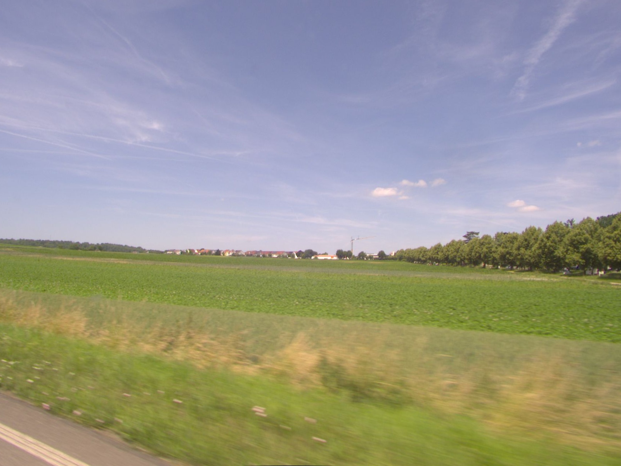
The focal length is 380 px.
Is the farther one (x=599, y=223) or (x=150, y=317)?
(x=599, y=223)

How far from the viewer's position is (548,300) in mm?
31705

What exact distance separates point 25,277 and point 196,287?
20.3m

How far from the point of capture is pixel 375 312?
20659 mm

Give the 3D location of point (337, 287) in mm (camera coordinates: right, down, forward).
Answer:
(2567, 5266, 38115)

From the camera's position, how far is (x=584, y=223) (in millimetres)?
80876

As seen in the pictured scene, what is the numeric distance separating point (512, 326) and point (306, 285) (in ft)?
81.7

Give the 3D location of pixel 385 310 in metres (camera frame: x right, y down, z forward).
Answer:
(4.24, 4.23, 21.98)

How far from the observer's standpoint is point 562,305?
88.4ft

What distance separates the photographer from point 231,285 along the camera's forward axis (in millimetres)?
36254

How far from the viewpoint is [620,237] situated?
220ft

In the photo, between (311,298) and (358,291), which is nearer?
(311,298)

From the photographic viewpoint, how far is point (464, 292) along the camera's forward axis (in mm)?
36229

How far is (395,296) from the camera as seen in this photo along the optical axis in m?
30.6

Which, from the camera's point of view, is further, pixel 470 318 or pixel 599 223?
pixel 599 223

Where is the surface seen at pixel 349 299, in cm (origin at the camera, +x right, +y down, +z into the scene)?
(275, 468, 2796)

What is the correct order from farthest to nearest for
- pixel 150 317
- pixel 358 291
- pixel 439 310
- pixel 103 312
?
pixel 358 291 → pixel 439 310 → pixel 103 312 → pixel 150 317

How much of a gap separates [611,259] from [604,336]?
6458 centimetres

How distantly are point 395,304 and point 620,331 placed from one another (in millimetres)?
11468

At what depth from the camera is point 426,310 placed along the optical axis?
2190cm

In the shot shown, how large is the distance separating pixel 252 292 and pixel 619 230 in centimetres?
6761

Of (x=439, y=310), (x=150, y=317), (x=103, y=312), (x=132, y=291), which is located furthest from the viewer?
(x=132, y=291)

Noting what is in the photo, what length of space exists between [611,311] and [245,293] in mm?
24516
